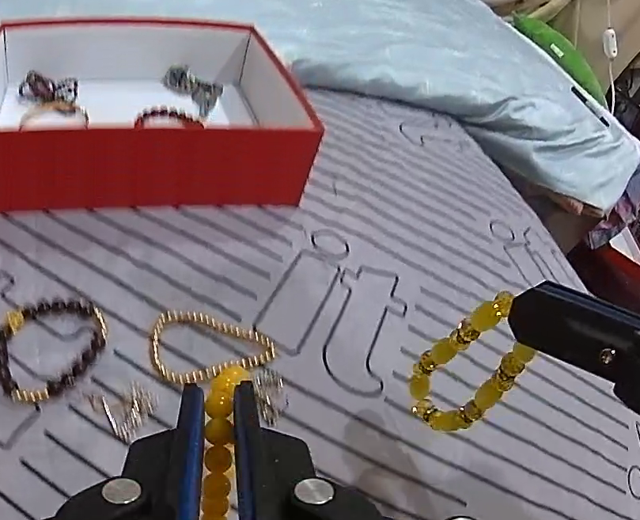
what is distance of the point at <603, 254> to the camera 967mm
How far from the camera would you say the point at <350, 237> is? 339mm
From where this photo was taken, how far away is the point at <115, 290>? 248mm
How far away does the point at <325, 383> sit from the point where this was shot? 255mm
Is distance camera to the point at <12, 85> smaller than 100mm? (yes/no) no
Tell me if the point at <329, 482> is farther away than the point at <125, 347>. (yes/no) no
